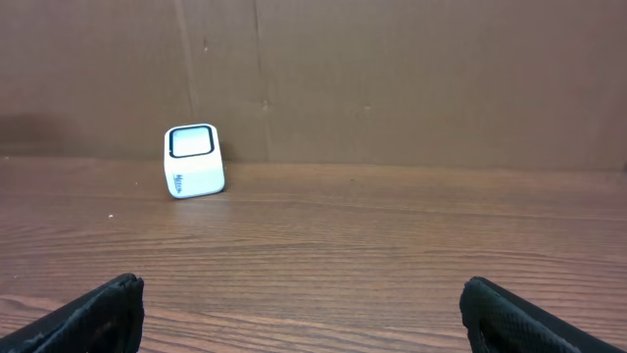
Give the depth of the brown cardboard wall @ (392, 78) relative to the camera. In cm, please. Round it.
Around 56 centimetres
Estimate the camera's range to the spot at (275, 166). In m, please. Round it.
Around 0.63 metres
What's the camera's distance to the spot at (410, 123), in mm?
Around 586 millimetres
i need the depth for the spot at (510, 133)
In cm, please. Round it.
Around 57 centimetres
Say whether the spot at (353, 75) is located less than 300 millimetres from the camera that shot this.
No
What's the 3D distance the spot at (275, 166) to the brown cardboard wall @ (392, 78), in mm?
Around 271 millimetres
